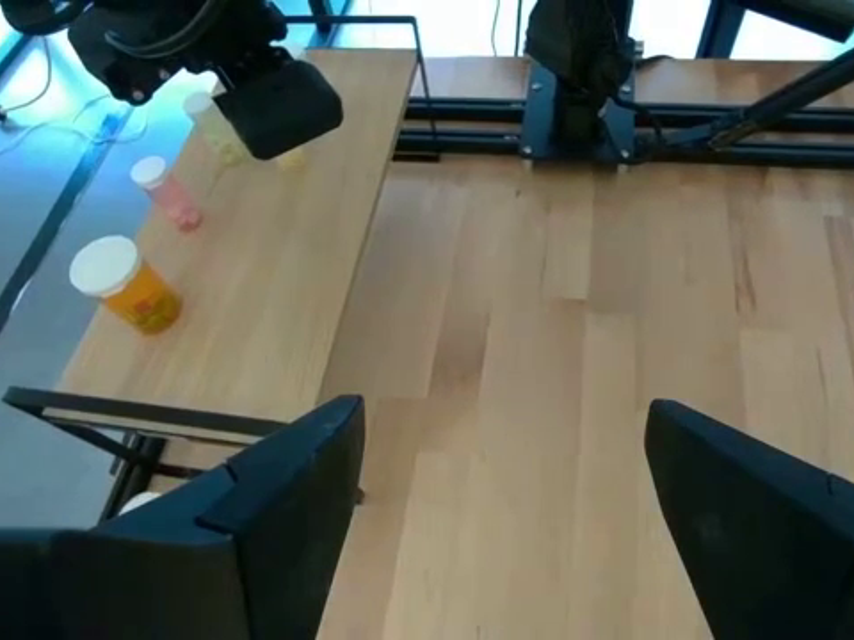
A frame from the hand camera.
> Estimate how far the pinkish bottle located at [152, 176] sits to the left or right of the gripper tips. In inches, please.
Left: 9.5in.
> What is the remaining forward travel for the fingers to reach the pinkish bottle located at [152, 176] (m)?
0.348m.
